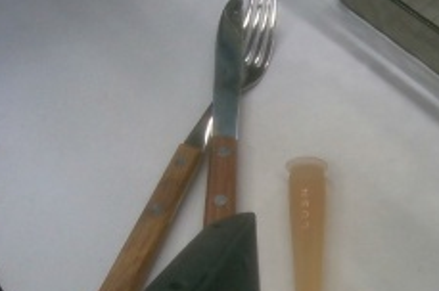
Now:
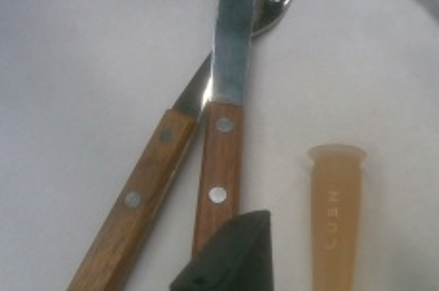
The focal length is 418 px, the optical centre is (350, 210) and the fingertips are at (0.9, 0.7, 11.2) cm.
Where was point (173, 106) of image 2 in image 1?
[184, 141]
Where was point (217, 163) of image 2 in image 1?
[219, 178]
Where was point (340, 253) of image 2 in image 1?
[312, 231]
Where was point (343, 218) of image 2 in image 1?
[313, 208]
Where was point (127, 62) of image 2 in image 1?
[147, 114]
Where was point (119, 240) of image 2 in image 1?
[146, 238]
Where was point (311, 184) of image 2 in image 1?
[288, 189]
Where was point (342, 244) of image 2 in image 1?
[313, 225]
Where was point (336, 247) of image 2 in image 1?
[309, 227]
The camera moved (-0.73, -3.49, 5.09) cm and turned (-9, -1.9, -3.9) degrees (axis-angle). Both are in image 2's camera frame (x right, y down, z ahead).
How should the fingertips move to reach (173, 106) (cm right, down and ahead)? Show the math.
Same point in image 1: (184, 141)
Lens distortion: small
Corrected for the turn = (184, 141) rotated by (9, 1.9, 3.9) degrees = (201, 61)
Shift in y = 61 - 106 = -45 px
Pixels from centre = 61 - 210 = -149 px
Depth = (focal length * move down - pixels from centre * move ahead) / shift = (418 * (-3.49) - (-149) * 5.09) / (-45) = (-1458.82 - (-758.41)) / (-45) = -700.41 / (-45) = 15.6 cm
Right of the camera = (x - centre x) * depth / focal length = (173 - 350) * 15.6 / 418 = -6.6 cm
Down from the camera = (y - centre y) * depth / focal length = (106 - 210) * 15.6 / 418 = -3.9 cm
From the fingertips = (right, down, depth) - fingertips = (-6.6, -3.9, 15.6) - (0.9, 0.7, 11.2) = (-7.5, -4.6, 4.4) cm
Would the fingertips close on that exact spot? no
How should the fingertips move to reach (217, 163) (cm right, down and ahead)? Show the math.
Same point in image 1: (219, 178)
Lens distortion: small
Corrected for the turn = (219, 178) rotated by (9, 1.9, 3.9) degrees = (236, 103)
Shift in y = 103 - 163 = -60 px
Pixels from centre = 103 - 210 = -107 px
Depth = (focal length * move down - pixels from centre * move ahead) / shift = (418 * (-3.49) - (-107) * 5.09) / (-60) = (-1458.82 - (-544.63)) / (-60) = -914.19 / (-60) = 15.2 cm
Right of the camera = (x - centre x) * depth / focal length = (217 - 350) * 15.2 / 418 = -4.8 cm
Down from the camera = (y - centre y) * depth / focal length = (163 - 210) * 15.2 / 418 = -1.7 cm
From the fingertips = (right, down, depth) - fingertips = (-4.8, -1.7, 15.2) - (0.9, 0.7, 11.2) = (-5.7, -2.4, 4.0) cm
Would the fingertips close on that exact spot? no
